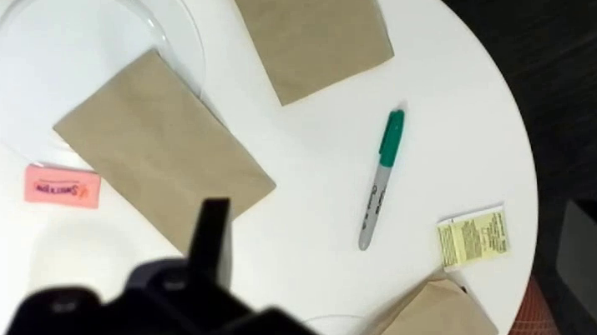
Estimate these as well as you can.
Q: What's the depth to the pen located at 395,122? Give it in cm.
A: 53
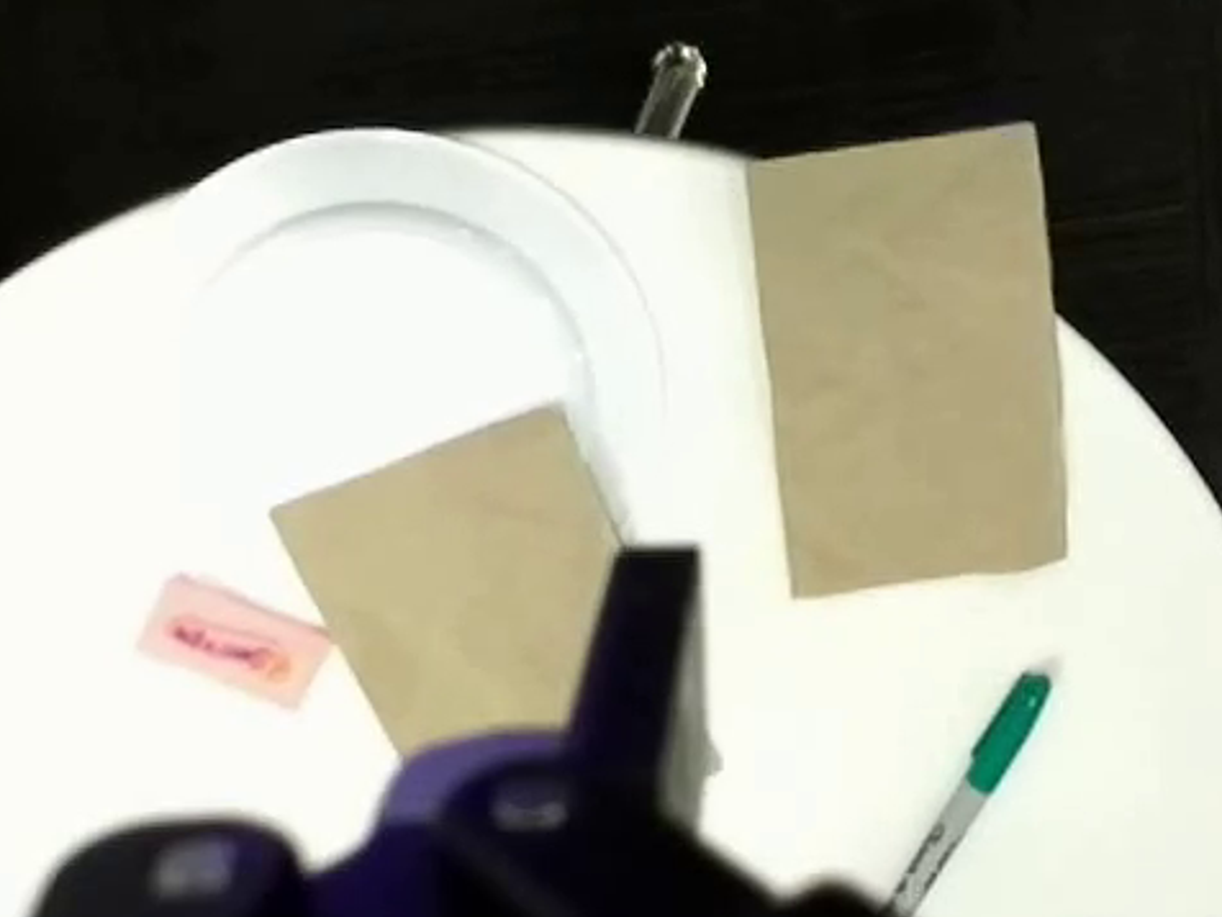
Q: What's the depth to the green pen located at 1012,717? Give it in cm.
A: 72
